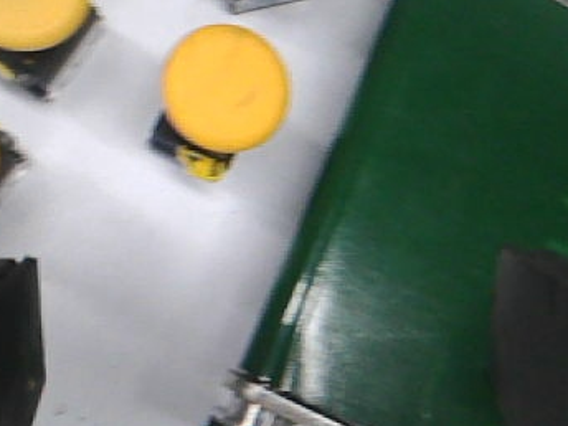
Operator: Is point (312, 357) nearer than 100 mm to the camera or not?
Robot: no
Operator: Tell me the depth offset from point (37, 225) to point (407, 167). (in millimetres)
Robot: -42
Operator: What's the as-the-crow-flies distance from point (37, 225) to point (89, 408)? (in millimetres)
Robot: 66
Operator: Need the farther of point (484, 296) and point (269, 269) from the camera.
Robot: point (269, 269)
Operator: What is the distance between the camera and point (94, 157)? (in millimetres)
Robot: 295
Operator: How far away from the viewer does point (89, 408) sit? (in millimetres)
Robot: 291
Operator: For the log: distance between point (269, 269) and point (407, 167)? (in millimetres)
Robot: 80
